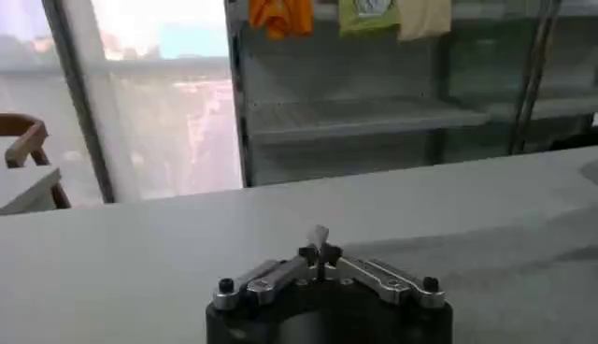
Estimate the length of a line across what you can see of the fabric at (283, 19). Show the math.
Physical size ≈ 18.0 cm
Edges: (249, 19), (312, 19)
Size in pixels = 312 − 249 = 63 px
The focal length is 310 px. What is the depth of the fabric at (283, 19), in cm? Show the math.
Depth = focal length × physical size ÷ size in pixels = 310 × 18.0 ÷ 63 = 88.6 cm
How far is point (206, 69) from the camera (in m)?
1.434
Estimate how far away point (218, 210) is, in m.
0.403
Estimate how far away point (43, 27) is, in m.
1.297
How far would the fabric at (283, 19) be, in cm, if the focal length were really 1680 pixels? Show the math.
Depth = focal length × physical size ÷ size in pixels = 1680 × 18.0 ÷ 63 = 480.0 cm
